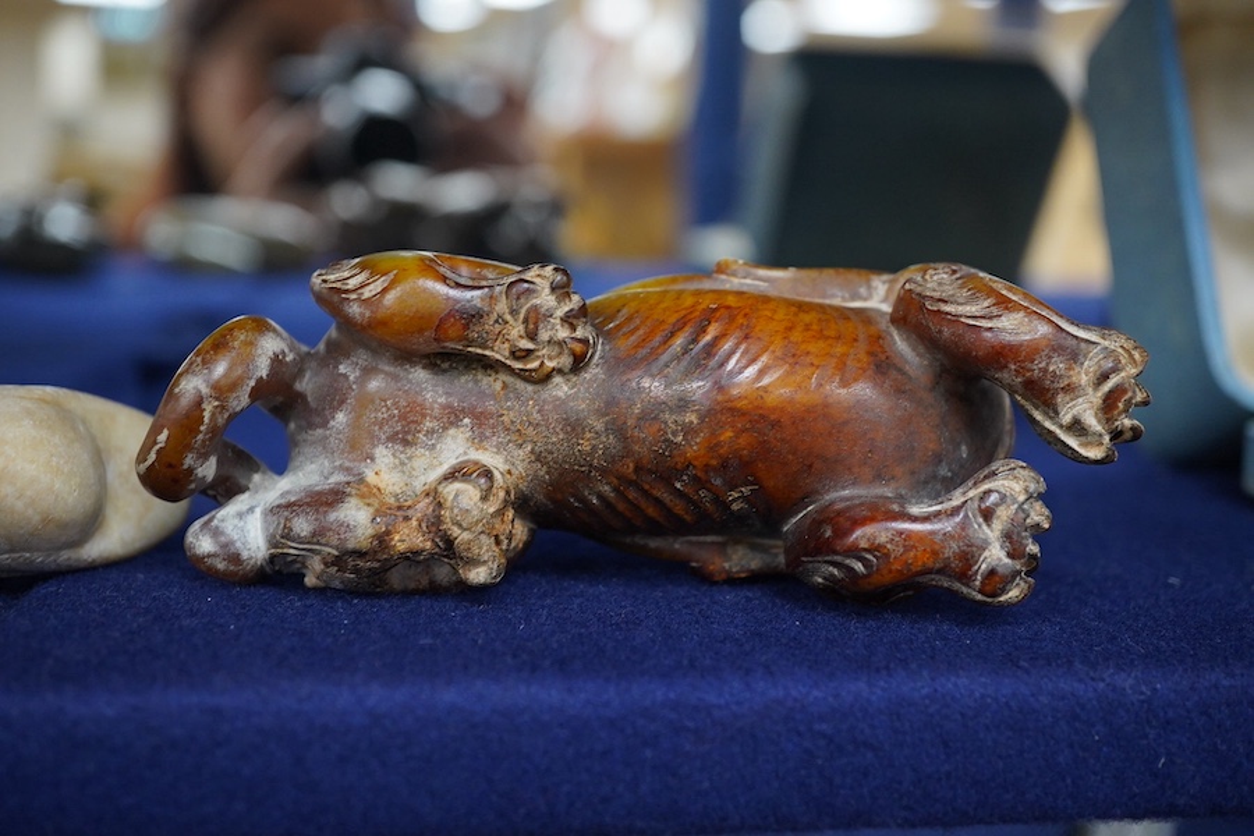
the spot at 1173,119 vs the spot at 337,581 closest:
spot at 337,581
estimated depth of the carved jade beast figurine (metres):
0.240
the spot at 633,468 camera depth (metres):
0.241
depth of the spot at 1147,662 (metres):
0.228
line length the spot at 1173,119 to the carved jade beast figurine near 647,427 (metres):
0.151
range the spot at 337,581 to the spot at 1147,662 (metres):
0.107
